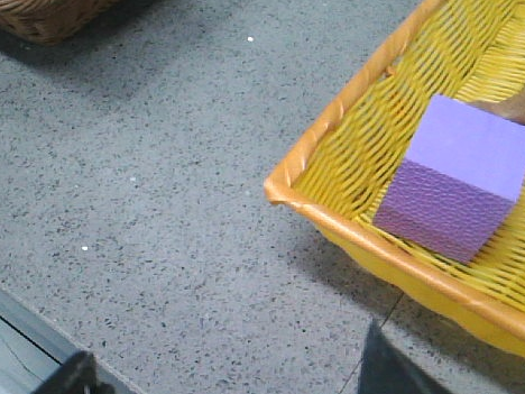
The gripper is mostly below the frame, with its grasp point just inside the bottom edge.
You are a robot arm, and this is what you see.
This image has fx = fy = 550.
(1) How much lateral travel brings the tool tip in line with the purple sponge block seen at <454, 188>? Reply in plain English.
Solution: In the left-right direction, the purple sponge block seen at <454, 188> is displaced from the claw by 11.7 cm right.
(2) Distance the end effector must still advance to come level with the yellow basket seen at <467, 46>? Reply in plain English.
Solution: Along the tool axis, the yellow basket seen at <467, 46> sits beyond the tool tip by 35.3 cm.
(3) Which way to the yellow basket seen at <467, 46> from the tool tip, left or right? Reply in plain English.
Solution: Relative to the gripper, the yellow basket seen at <467, 46> is on the right.
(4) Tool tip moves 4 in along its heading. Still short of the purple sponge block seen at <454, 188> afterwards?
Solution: yes
